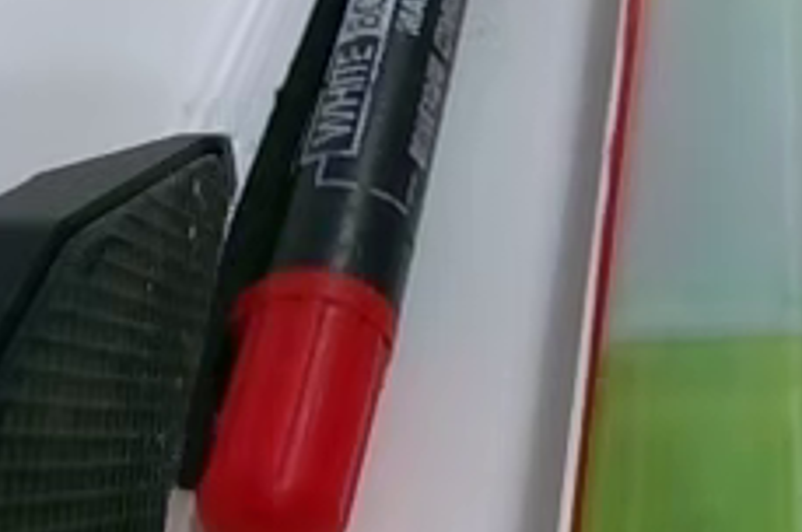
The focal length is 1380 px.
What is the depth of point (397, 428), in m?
0.16
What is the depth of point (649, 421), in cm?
14.6
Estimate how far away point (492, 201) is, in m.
0.18
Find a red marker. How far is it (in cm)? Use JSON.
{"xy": [348, 208], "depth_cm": 16.4}
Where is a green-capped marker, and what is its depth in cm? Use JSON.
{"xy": [716, 376], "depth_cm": 14.9}
